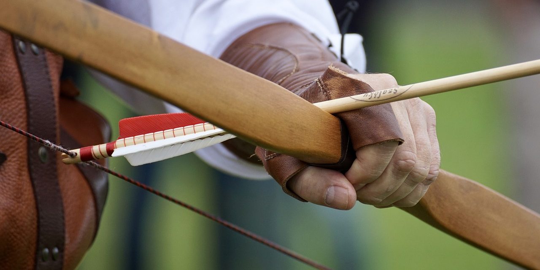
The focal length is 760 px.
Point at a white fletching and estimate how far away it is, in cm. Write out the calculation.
Pixel: (171, 147)
Edge pixels: (112, 155), (235, 136)
Span in the image = √((235 - 112)² + (155 - 136)²) = 124 px
Physical span ≈ 8.0 cm
Distance from the camera = focal length · physical span / span in the image = 760 · 8.0 / 124 = 49.0 cm
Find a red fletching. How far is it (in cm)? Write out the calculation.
Pixel: (155, 123)
Edge pixels: (118, 127), (204, 121)
Span in the image = √((204 - 118)² + (127 - 121)²) = 86 px
Physical span ≈ 5.6 cm
Distance from the camera = focal length · physical span / span in the image = 760 · 5.6 / 86 = 49.5 cm
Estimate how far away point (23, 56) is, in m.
0.638
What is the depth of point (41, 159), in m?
0.641
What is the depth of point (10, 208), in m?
0.609
